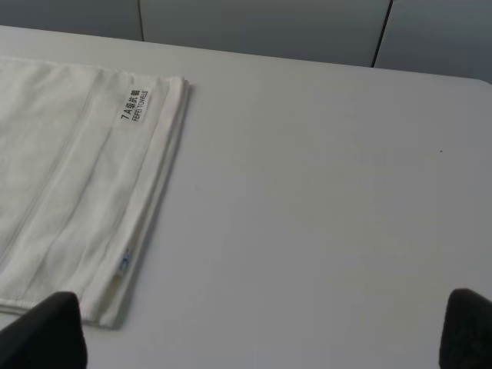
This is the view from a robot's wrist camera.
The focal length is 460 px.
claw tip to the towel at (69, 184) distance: 402 mm
